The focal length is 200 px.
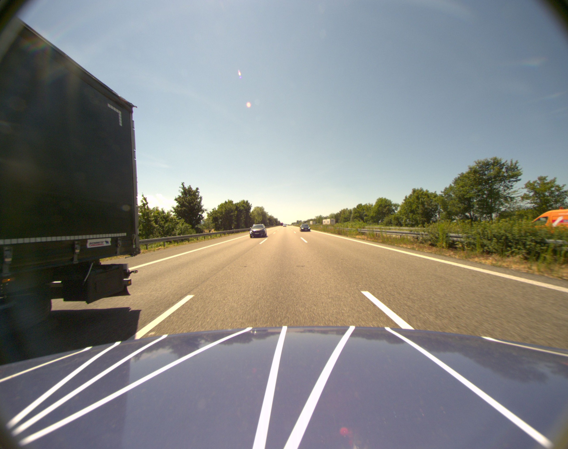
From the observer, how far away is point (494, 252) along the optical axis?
25.1 ft

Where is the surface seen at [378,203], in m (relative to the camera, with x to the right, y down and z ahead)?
(30.76, -7.74, 65.74)

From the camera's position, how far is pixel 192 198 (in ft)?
102

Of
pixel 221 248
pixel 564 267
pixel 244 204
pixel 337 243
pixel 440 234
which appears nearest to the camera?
pixel 564 267

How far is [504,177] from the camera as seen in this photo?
2738cm

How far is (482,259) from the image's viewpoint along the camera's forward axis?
25.6ft

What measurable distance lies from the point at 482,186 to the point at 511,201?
5037 millimetres

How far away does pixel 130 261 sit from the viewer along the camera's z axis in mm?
3801

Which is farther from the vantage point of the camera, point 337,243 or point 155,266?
point 337,243

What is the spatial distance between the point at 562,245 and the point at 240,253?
12242 mm

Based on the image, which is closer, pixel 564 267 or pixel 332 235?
pixel 564 267

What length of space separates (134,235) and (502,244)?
37.7ft

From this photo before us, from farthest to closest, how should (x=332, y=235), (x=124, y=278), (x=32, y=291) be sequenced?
(x=332, y=235)
(x=124, y=278)
(x=32, y=291)

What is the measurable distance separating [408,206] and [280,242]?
144 ft

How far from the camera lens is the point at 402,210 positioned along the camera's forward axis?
171 feet

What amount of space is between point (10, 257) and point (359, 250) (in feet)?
38.9

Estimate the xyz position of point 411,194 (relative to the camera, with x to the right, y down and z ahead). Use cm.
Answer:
(2948, -756, 4635)

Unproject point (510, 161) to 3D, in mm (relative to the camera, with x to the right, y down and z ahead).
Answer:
(31468, -9080, 27831)

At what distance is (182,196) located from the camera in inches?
1310

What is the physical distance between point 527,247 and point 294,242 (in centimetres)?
1290

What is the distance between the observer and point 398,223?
53.9 meters

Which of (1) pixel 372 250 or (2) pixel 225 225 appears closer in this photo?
(1) pixel 372 250

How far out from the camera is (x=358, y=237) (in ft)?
65.6
